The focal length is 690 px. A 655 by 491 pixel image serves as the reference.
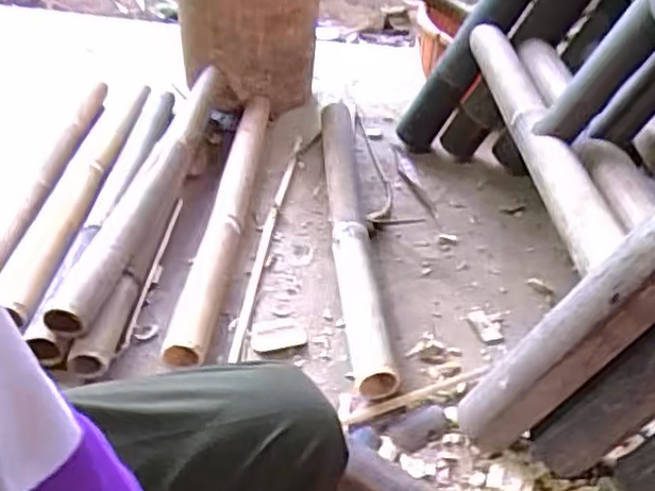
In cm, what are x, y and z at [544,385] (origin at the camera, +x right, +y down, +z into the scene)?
(21.9, 14.1, 69.3)

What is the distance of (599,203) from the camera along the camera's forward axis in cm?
70.7

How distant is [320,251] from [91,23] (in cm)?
89.7

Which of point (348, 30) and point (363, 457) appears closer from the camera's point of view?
point (363, 457)

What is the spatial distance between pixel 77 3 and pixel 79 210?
4.467ft

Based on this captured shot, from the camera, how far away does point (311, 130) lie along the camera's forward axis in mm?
1252

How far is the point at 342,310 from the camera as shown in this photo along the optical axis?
2.980ft

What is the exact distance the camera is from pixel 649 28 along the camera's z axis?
75.6 cm

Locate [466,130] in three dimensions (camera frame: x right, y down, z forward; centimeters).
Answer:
(24.0, -20.0, 119.2)

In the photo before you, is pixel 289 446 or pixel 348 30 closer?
pixel 289 446

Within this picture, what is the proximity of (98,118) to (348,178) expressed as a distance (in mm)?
461

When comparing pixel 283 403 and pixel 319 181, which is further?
pixel 319 181

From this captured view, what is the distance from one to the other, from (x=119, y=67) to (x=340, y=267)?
63.0cm

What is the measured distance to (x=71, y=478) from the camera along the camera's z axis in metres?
0.25

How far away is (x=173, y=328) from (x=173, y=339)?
0.01 meters

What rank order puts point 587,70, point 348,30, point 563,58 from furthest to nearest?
point 348,30
point 563,58
point 587,70

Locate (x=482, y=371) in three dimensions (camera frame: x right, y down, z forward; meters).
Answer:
(0.186, 0.152, 0.829)

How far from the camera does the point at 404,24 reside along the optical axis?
1968 mm

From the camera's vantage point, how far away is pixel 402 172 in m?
1.15

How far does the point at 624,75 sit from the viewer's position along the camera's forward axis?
2.610ft

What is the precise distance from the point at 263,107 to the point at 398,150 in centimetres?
26.2

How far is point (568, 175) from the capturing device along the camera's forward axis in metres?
0.77

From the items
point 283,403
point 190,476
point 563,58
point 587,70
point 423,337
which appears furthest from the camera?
point 563,58
